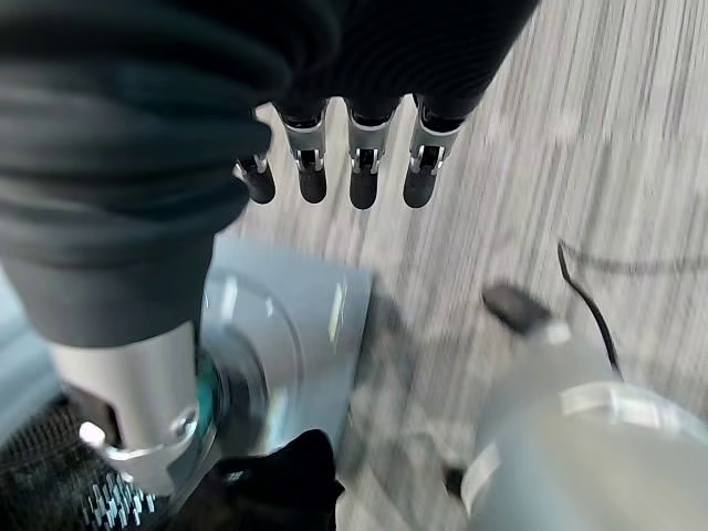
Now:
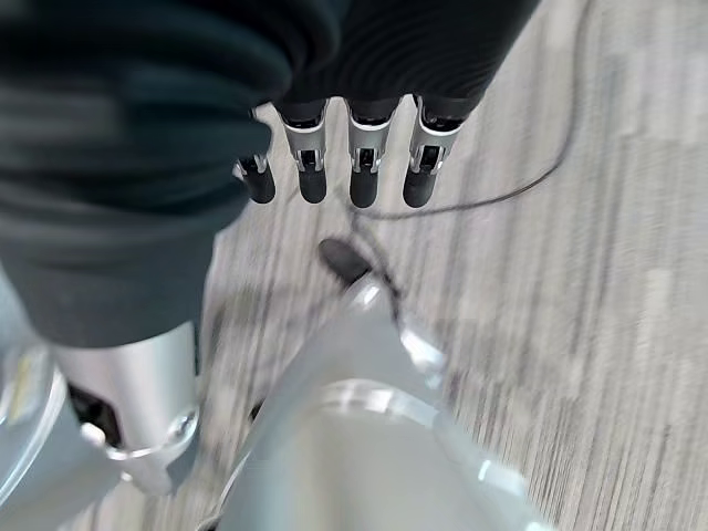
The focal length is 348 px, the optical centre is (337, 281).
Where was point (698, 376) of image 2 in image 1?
out of view
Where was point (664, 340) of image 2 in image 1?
out of view
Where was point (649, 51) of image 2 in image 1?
out of view
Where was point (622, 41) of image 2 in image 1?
out of view
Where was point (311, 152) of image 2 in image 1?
on the gripper
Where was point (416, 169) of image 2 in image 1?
on the gripper
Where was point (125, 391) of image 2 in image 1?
on the gripper
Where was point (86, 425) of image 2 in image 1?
on the gripper
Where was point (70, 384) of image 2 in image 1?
on the gripper
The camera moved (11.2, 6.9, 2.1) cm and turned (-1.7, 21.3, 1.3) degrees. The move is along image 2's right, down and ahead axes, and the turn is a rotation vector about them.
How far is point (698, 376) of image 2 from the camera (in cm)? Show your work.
Match in image 1: out of view, so can't triangulate
Estimated depth ≈ 52.8 cm
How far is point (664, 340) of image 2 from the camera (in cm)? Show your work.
Match in image 1: out of view, so can't triangulate
Estimated depth ≈ 54.0 cm
